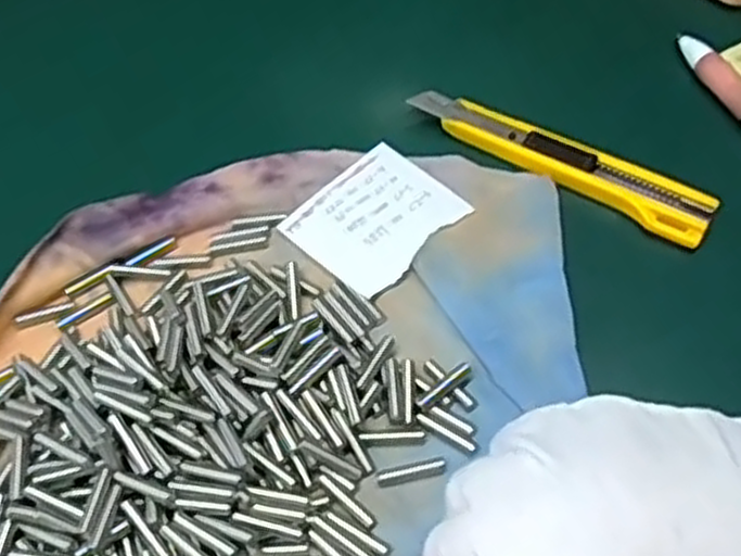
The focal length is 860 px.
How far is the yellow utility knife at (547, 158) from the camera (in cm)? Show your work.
Edge pixels: (415, 95), (709, 230)
Physical size across the view ≈ 13.0 cm
Size in pixels = sqrt((709 - 415)^2 + (230 - 95)^2) = 324 px
Depth = focal length * physical size / size in pixels = 860 * 13.0 / 324 = 34.5 cm
